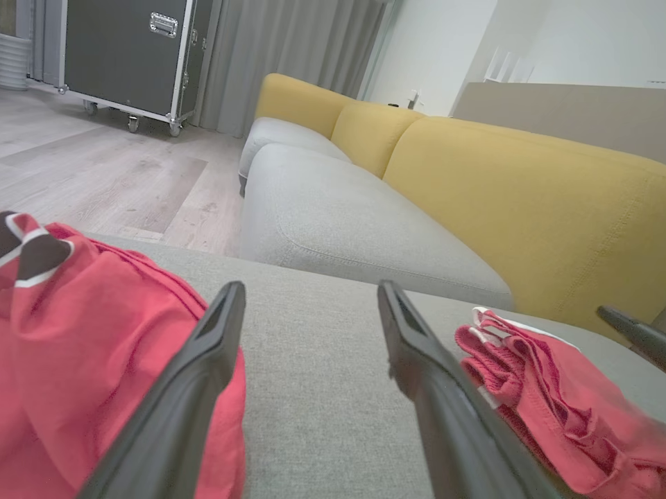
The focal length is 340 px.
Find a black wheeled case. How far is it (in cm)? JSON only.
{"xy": [128, 55], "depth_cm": 205.0}
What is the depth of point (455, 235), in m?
0.954
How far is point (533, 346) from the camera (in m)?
0.265
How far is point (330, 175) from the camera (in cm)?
106.0
